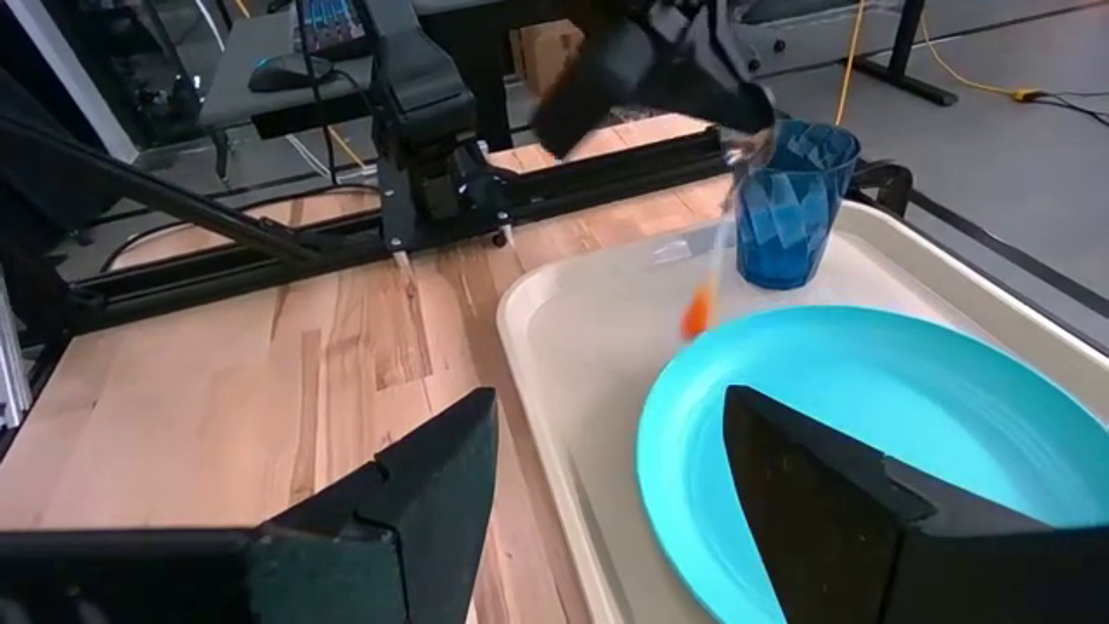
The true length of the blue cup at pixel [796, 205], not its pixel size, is 128 mm.
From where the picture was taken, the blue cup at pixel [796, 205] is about 386 mm away.
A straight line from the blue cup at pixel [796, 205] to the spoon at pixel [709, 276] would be 111 mm long.
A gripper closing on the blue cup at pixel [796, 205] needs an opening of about 78 mm.
